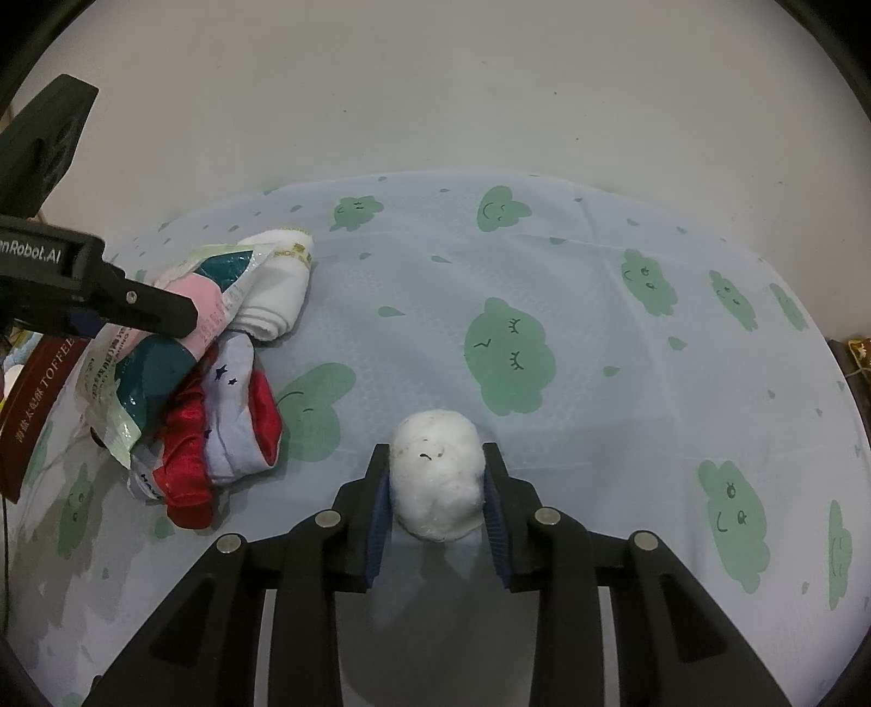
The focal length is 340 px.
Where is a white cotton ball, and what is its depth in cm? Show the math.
Position in the image: (436, 455)
Endpoints: (390, 475), (483, 475)
Size in the image = 483 - 390 = 93 px
True size ≈ 2.8 cm
Depth = focal length · true size / size in the image = 340 · 2.8 / 93 = 10.2 cm
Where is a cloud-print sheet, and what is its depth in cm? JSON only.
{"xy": [642, 369], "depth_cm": 14.7}
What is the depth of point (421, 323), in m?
0.174
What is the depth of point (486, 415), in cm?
13.7
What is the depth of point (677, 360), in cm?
14.9
